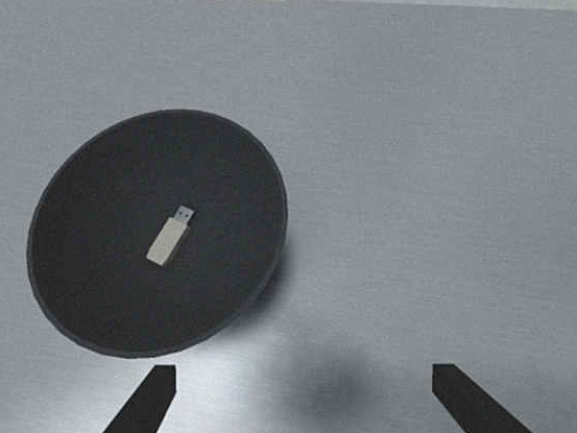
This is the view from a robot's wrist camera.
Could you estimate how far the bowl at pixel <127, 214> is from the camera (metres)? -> 0.222 m
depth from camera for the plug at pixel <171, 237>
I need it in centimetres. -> 21.6 cm
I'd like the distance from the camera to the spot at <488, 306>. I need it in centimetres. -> 20.9 cm
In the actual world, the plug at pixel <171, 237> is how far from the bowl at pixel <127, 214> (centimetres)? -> 4.1 cm
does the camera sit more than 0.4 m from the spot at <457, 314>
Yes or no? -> No
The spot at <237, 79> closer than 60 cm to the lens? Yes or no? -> Yes
